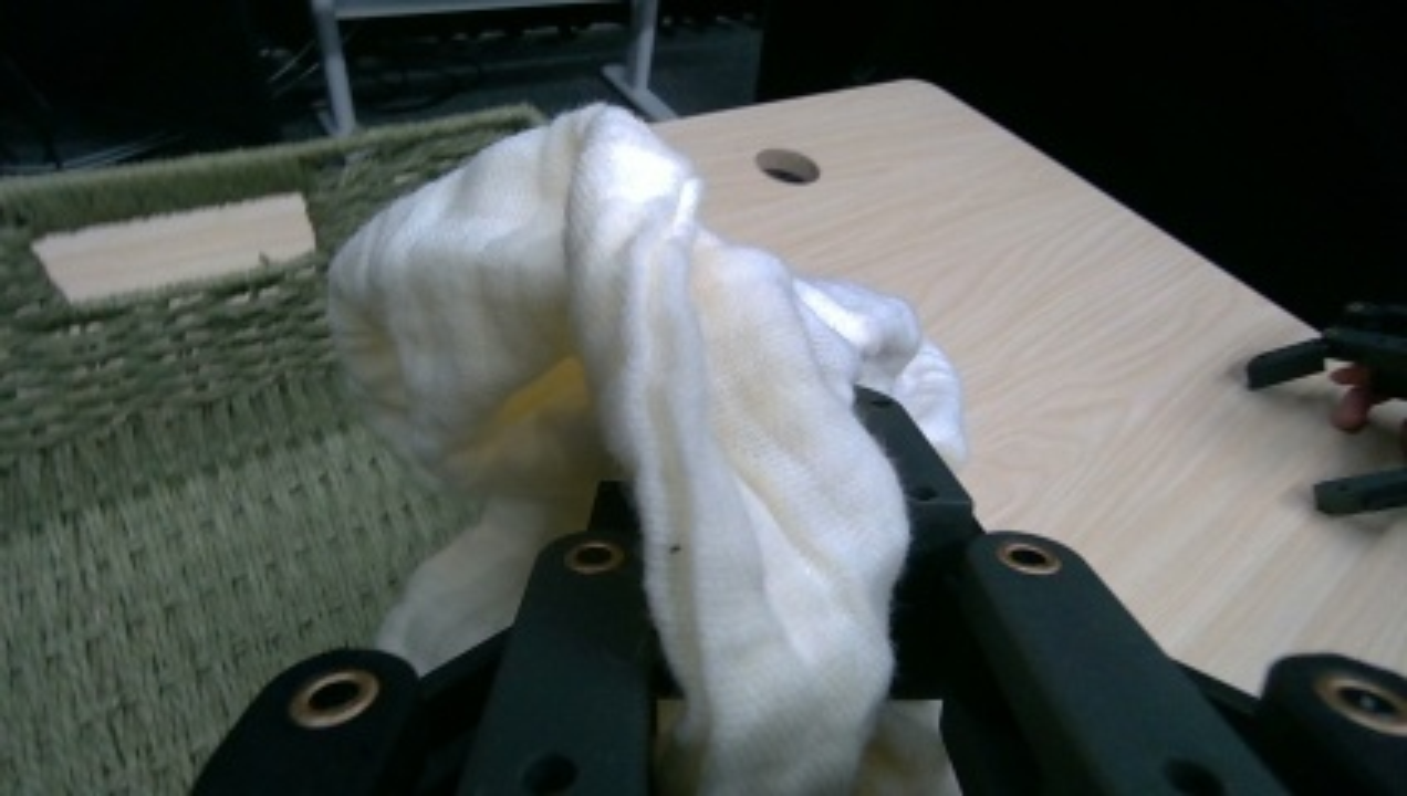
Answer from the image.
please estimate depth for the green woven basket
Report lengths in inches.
In this image, the depth of the green woven basket is roughly 11.0 inches.
